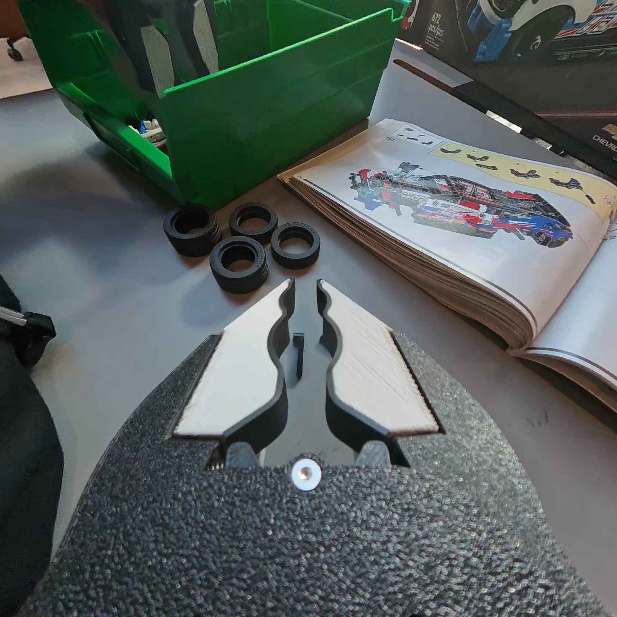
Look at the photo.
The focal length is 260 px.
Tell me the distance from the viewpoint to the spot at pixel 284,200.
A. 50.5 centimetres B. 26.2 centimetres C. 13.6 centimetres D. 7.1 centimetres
B

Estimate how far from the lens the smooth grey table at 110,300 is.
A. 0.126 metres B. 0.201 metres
B

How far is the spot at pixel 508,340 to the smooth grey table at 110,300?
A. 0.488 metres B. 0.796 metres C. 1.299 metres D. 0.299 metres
D

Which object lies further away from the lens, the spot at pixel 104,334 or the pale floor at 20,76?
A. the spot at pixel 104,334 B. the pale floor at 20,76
B

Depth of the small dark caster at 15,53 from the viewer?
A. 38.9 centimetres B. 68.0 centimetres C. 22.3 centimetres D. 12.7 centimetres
A

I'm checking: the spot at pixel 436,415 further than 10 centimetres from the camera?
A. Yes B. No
B

